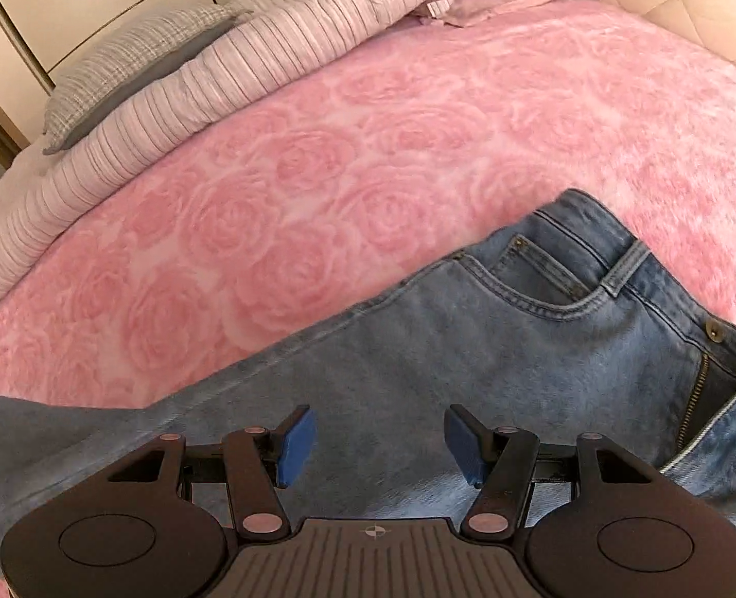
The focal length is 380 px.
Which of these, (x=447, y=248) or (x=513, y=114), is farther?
(x=513, y=114)

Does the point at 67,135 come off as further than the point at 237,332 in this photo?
Yes

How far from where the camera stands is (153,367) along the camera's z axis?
12.13 inches

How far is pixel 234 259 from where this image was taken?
348 millimetres

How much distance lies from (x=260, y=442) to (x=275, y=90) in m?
0.56

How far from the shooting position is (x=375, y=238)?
317mm

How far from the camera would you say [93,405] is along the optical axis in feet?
1.00

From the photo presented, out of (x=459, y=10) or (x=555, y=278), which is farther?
(x=459, y=10)

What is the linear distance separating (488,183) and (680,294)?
18.7 cm

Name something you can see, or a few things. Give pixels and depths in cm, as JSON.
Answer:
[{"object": "grey checked pillow", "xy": [134, 62], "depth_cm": 46.1}, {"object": "pink rose-patterned blanket", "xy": [325, 144], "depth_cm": 40.5}]

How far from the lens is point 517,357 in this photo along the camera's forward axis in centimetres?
21.4

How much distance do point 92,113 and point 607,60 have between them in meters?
0.78

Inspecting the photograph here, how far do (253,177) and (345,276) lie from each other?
193 millimetres

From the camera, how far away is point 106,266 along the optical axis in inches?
16.17

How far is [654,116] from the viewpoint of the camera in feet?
1.05

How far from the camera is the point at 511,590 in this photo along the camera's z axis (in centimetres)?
3.9

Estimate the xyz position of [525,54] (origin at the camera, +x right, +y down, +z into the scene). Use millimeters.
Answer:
(220, -348, 432)

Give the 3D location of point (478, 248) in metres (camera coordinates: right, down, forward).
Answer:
(0.081, -0.038, 0.273)
